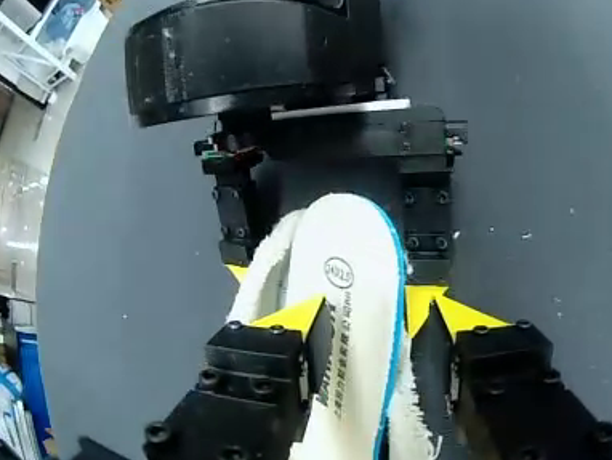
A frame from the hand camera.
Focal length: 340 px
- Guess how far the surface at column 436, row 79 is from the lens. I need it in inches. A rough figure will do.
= 7
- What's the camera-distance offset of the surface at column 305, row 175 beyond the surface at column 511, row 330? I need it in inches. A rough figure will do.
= 5
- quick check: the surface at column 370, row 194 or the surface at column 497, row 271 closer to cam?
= surface at column 497, row 271
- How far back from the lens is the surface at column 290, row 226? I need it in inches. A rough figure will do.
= 6
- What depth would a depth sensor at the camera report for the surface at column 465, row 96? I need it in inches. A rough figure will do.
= 7
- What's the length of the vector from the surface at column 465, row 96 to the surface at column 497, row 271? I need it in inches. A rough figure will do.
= 4
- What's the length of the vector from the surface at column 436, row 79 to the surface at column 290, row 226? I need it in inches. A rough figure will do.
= 5
